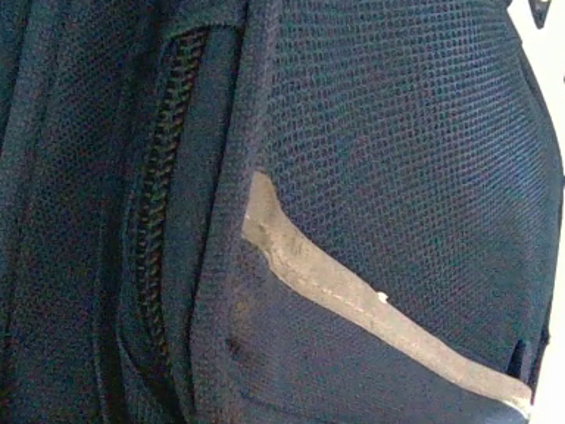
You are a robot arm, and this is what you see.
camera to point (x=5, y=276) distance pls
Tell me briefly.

The depth of point (x=5, y=276) is 8.6 cm.

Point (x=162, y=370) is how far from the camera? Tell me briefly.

Point (x=162, y=370) has a depth from the camera of 8.7 cm.

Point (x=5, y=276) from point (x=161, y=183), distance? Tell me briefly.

The 3D distance between point (x=5, y=276) and point (x=161, y=183) comes to 3.0 cm.

